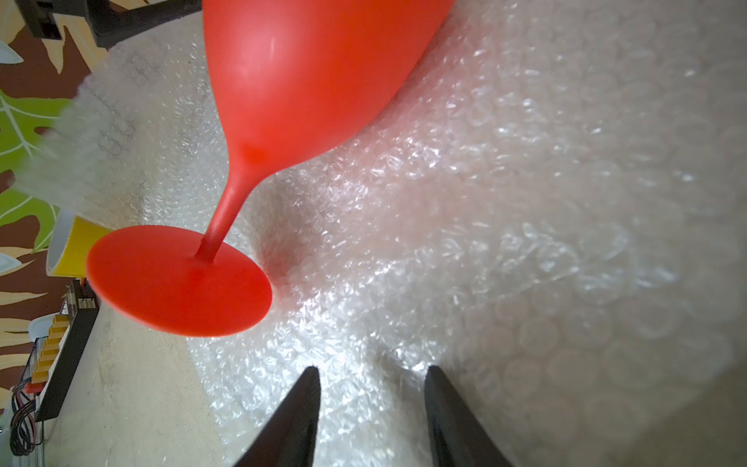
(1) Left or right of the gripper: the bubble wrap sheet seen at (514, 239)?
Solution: Right, no doubt.
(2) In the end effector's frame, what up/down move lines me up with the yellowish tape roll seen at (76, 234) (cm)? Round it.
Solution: You'd move 2 cm down.
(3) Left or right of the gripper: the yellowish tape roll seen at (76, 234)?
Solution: Left, no doubt.
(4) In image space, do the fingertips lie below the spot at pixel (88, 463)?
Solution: No.
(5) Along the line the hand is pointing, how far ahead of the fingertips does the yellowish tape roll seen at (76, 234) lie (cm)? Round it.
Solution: I'd say 15 cm.
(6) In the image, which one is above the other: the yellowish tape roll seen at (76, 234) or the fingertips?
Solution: In the image, the yellowish tape roll seen at (76, 234) is above the fingertips.
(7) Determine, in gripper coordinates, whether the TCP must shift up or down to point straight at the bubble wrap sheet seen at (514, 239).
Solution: Shift up.
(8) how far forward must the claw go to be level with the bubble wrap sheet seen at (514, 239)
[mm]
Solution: That'd be 18 mm.
